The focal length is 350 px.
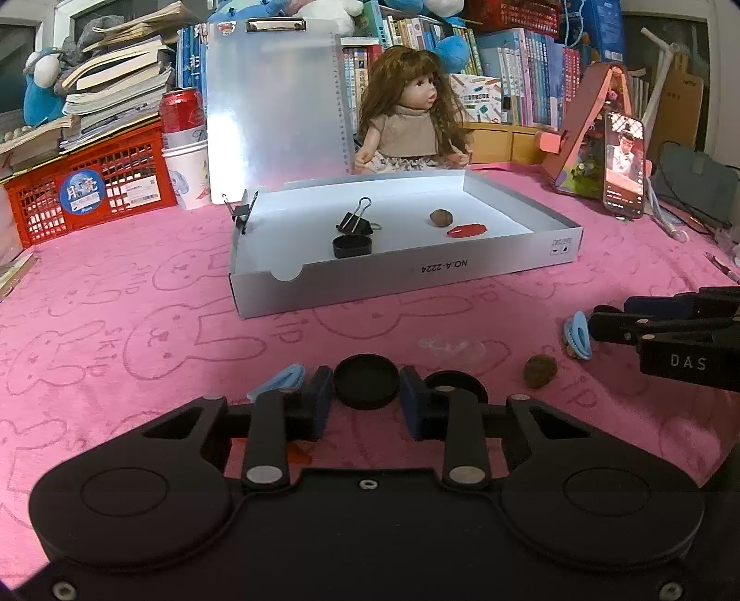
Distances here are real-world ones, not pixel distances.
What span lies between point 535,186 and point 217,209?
0.506 m

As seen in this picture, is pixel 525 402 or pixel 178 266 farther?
pixel 178 266

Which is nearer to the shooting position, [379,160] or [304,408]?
[304,408]

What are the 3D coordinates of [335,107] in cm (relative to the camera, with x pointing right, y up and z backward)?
(-5.1, 28.8, -48.5)

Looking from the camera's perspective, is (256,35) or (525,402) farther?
(256,35)

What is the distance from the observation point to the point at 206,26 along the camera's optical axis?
1.239ft

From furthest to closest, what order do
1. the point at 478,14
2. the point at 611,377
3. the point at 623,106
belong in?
1. the point at 478,14
2. the point at 623,106
3. the point at 611,377

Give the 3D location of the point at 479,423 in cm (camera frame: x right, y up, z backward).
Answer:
(2.8, -3.3, -7.9)

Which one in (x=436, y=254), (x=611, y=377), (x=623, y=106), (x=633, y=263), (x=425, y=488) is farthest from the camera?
(x=623, y=106)

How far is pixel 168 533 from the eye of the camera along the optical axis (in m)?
0.039

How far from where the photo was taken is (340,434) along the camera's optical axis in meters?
0.149

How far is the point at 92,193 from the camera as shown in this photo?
431mm

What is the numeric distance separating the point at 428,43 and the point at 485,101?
0.529 ft

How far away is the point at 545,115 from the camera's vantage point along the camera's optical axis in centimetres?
63.9

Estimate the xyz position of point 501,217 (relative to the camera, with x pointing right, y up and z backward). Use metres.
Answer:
(0.153, 0.086, -0.373)

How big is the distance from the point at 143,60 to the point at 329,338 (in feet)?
1.678

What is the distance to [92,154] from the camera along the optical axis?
39.4cm

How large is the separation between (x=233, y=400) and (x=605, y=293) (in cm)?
28.9

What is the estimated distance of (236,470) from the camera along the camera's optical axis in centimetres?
12.8

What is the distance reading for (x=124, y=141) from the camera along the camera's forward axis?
408 mm

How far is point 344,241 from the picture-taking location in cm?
29.9

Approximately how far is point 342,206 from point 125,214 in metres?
0.386

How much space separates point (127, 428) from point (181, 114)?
409mm
